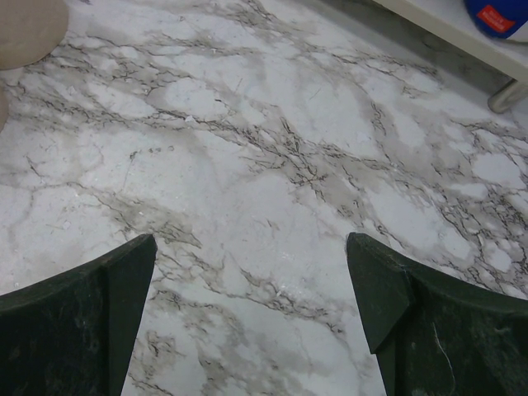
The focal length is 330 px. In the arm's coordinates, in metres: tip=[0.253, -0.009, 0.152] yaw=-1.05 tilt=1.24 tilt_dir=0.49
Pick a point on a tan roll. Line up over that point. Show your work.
Tan roll: pixel (34, 25)
Going straight down, the gripper lands at: (241, 278)
Gap right in the picture: about -0.217 m
Gap up in the picture: about 0.251 m
Picture right, in the arm's axes = (cos(yaw), sin(yaw)) = (cos(-1.05), sin(-1.05)) = (0.498, -0.867)
Picture up, in the arm's axes = (-sin(yaw), cos(yaw)) = (0.867, 0.498)
Move = gap right * picture right + gap up * picture up = -0.217 * (0.498, -0.867) + 0.251 * (0.867, 0.498) = (0.110, 0.313) m
Target = tip + move = (0.253, -0.009) + (0.110, 0.313) = (0.363, 0.304) m
Length of the move = sqrt(0.110^2 + 0.313^2) = 0.332 m
Lined up to begin with (within 0.02 m)? 0.332 >= 0.02, so no
